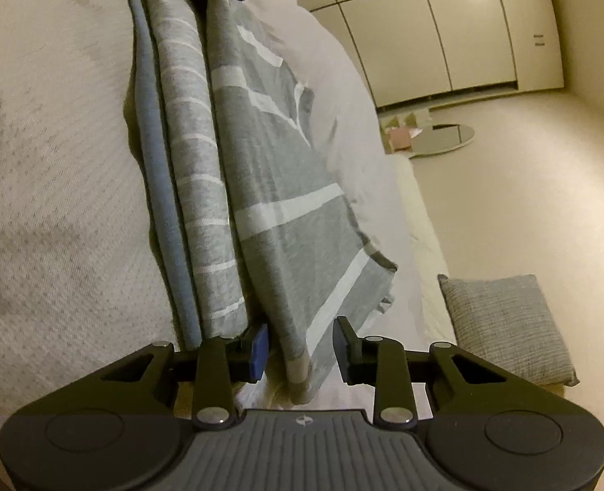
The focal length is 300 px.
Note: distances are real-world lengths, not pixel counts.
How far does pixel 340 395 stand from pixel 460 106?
2.336m

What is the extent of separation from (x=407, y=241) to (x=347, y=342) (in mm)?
800

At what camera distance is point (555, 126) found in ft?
4.548

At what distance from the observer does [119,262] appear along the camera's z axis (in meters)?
0.095

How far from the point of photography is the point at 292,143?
0.768 ft

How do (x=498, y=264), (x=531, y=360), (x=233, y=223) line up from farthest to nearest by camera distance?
(x=498, y=264) → (x=531, y=360) → (x=233, y=223)

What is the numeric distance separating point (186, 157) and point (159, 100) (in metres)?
0.034

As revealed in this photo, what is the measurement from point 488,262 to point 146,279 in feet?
3.845

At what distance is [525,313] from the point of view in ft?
2.316

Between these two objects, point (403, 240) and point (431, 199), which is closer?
point (403, 240)

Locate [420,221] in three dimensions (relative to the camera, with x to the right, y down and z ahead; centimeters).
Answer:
(43.6, -8.9, 108.3)

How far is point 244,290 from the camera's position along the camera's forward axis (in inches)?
5.73

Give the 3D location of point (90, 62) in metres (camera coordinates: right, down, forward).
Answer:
(-0.089, -0.078, 0.091)

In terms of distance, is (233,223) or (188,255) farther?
(233,223)

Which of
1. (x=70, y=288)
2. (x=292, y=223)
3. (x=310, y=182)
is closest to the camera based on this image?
(x=70, y=288)

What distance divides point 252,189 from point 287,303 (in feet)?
0.196

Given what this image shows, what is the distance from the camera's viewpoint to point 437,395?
73 mm

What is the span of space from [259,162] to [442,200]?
135.3 centimetres

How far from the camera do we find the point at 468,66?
175.1 cm

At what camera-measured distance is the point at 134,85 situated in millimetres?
119

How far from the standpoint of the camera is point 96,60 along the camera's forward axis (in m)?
0.094

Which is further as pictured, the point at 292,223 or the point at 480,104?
the point at 480,104

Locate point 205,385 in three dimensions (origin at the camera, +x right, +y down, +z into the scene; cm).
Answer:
(-2.4, 3.4, 6.7)
